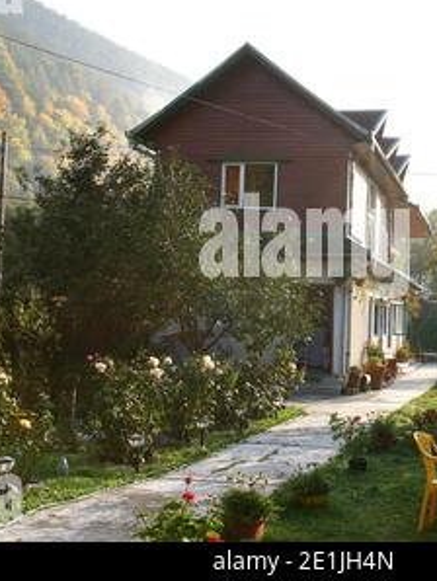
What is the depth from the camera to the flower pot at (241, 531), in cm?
665.6
